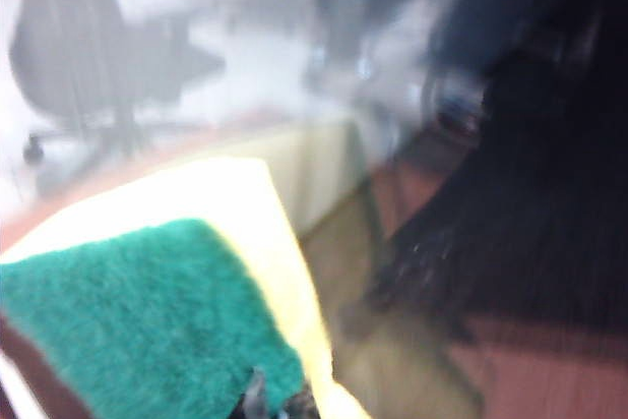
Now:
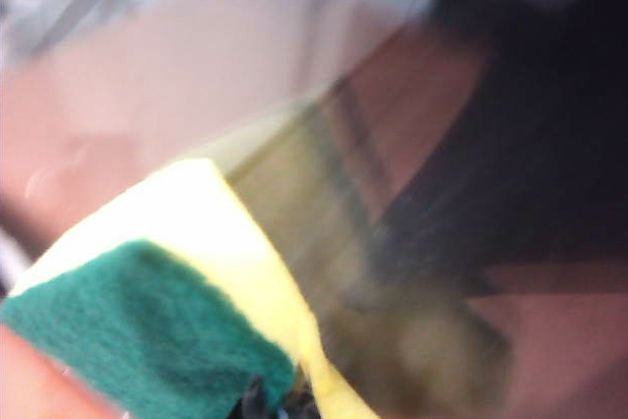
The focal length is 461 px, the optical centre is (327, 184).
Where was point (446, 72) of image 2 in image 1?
[408, 189]
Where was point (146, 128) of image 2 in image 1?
hidden
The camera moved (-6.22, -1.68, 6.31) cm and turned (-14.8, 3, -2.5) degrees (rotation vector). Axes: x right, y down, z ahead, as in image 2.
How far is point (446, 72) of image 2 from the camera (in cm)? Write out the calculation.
Same point in image 1: (408, 189)
Lens distortion: small
Without the rotation = (408, 189) rotated by (14.8, -3, 2.5) degrees = (388, 71)
Shift in x = 388 - 446 = -58 px
Pixels from centre = 388 - 327 = 61 px
Depth = (focal length · move right - pixels from centre · move ahead) / shift = (461 · (-6.22) - 61 · 6.31) / (-58) = (-2867.42 - 384.91) / (-58) = -3252.33 / (-58) = 56.1 cm
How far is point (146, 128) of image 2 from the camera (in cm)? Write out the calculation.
Same point in image 1: hidden, so can't triangulate
Depth ≈ 41.9 cm
